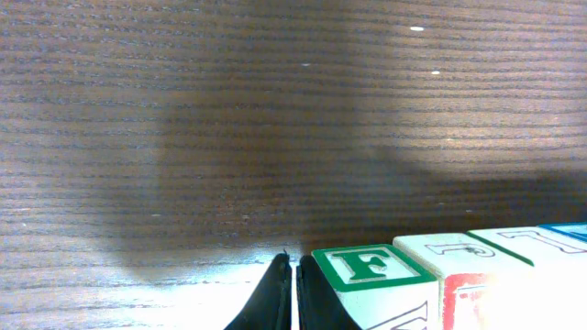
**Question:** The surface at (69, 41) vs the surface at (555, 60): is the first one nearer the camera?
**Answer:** Yep.

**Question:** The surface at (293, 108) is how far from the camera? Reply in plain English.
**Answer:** Estimated at 4.1 inches.

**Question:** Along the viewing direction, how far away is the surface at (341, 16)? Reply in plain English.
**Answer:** Roughly 4.1 inches from the viewpoint.

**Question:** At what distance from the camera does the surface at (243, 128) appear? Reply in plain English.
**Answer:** Approximately 4.1 inches.

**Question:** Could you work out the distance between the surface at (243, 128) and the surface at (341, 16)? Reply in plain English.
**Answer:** The distance is about 2.0 inches.

